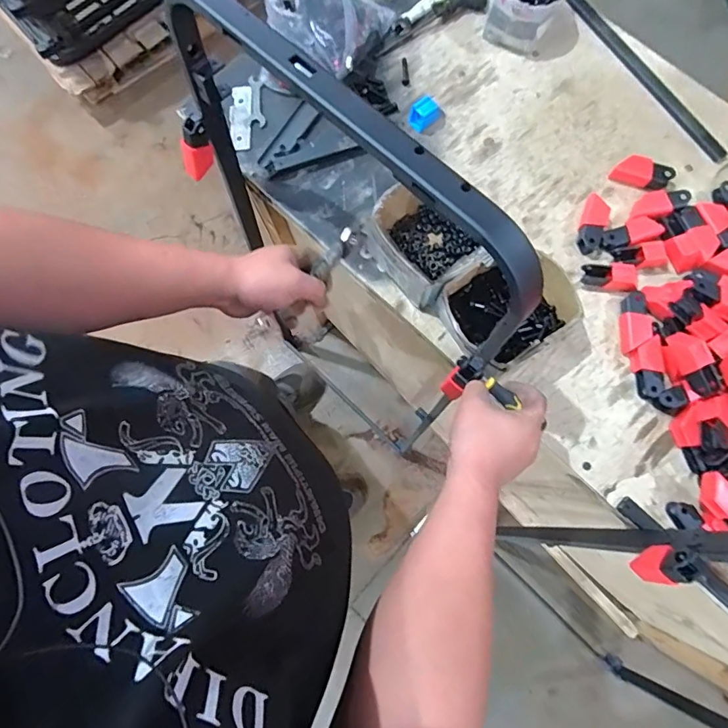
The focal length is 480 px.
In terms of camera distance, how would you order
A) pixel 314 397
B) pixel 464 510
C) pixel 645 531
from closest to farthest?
pixel 464 510 → pixel 645 531 → pixel 314 397

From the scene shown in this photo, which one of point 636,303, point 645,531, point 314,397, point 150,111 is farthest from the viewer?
point 150,111

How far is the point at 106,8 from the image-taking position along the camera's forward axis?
154.7cm

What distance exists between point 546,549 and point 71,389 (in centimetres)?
138.9

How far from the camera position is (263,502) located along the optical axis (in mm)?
309

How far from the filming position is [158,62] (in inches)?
67.89

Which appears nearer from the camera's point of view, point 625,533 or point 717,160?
point 625,533

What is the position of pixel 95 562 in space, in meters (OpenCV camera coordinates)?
(-0.123, 0.091, 0.220)

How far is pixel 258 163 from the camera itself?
77.4 centimetres

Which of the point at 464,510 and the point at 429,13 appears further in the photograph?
the point at 429,13

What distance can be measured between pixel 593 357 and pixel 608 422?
9.4 centimetres

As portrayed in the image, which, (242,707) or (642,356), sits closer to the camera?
(242,707)

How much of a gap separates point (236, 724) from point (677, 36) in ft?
8.746

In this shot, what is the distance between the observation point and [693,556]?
1.650 ft

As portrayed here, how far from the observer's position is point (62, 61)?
1.577m

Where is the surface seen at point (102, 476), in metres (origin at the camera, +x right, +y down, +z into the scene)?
(-0.130, 0.056, 0.238)

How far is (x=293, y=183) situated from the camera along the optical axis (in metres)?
0.760

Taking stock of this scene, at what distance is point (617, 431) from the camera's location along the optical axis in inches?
26.31

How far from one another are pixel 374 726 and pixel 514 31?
0.938m

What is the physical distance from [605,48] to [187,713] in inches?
40.91

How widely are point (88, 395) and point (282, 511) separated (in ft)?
0.455

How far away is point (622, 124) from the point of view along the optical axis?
78.8 cm

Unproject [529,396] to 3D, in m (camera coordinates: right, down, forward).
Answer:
(0.179, 0.035, 0.517)
